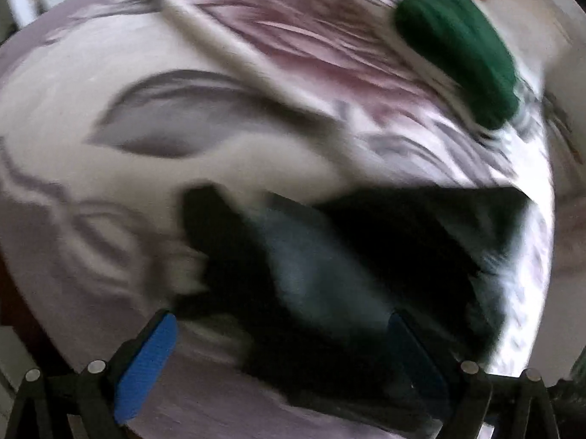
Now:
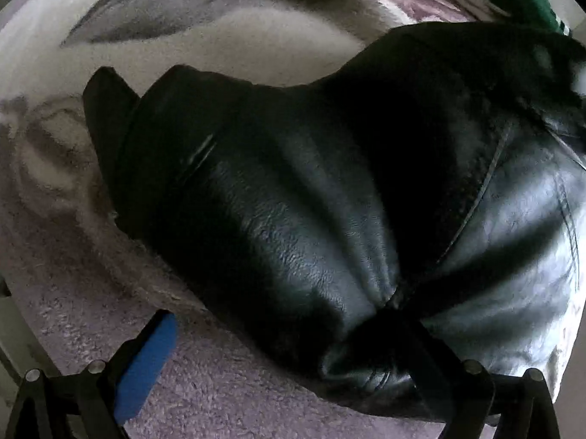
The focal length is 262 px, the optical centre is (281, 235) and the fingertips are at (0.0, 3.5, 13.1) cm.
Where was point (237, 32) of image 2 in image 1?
[243, 160]
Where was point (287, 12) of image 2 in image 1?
[282, 139]
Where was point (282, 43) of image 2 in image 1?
[278, 172]
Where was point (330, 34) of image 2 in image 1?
[315, 163]
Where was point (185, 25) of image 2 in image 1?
[199, 147]
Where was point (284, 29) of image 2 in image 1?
[280, 159]
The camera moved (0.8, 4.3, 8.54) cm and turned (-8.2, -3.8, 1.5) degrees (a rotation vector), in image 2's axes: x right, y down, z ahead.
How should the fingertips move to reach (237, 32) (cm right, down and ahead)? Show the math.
Same point in image 1: (243, 160)
Lens distortion: too large to triangulate
Estimated depth ~ 14.5 cm
Right of the camera ~ -3.2 cm
Down from the camera ~ -14.7 cm
Offset = (right, down, depth) - fingertips = (-3.2, -14.7, 14.5) - (0.0, 3.5, 13.1) = (-3.2, -18.2, 1.4) cm
Between the fingers? no
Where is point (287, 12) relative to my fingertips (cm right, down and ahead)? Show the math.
Same point in image 1: (282, 139)
Lens distortion: too large to triangulate
Estimated depth ~ 15.1 cm
Right of the camera ~ 0.4 cm
Down from the camera ~ -17.6 cm
Offset = (right, down, depth) - fingertips = (0.4, -17.6, 15.1) - (0.0, 3.5, 13.1) = (0.4, -21.1, 2.0) cm
Between the fingers? no
